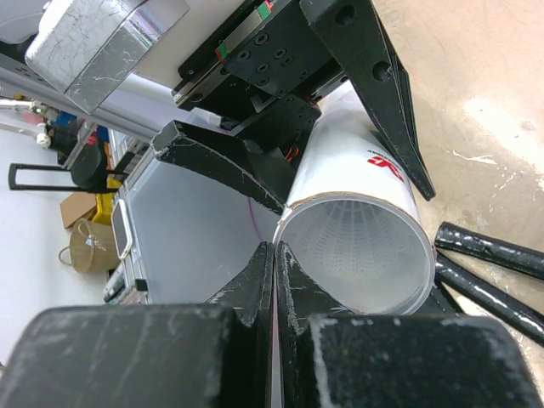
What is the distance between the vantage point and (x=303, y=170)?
0.169m

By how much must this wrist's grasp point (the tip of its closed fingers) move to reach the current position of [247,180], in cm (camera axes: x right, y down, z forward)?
(-1.6, -3.4, 3.5)

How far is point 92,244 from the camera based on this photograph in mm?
2496

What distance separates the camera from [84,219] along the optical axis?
8.371 ft

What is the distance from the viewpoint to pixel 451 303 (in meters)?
0.355

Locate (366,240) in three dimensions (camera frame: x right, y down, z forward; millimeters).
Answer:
(45, 16, 172)

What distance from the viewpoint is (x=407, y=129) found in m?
0.164

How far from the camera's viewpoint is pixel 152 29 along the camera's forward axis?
3.74 inches

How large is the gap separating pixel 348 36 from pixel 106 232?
280.5 cm

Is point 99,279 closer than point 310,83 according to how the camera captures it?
No

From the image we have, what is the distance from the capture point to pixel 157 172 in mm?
816

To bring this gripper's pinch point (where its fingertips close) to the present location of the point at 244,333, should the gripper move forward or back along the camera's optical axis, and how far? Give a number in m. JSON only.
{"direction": "back", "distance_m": 0.107}

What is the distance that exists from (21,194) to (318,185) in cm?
316.4

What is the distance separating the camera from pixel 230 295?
0.282 ft

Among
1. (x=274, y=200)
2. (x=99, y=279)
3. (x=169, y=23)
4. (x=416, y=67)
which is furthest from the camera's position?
(x=99, y=279)

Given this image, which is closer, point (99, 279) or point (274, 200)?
point (274, 200)

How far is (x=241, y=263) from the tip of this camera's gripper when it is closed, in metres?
0.425

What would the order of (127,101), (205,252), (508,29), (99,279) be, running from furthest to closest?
(99,279) > (127,101) > (205,252) > (508,29)

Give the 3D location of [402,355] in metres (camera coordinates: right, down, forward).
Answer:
(0.011, 0.014, 0.031)

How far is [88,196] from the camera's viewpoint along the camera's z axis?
2558mm

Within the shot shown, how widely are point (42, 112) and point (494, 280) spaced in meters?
1.576

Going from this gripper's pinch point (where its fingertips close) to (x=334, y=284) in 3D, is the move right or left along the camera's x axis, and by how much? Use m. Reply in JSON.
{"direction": "right", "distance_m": 0.030}

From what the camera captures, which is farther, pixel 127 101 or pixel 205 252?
pixel 127 101

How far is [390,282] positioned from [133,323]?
0.488 feet

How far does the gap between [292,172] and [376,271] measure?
0.295ft

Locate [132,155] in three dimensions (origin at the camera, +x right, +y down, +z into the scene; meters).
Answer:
(-0.491, -0.181, 1.114)

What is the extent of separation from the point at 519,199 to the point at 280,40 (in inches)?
12.52
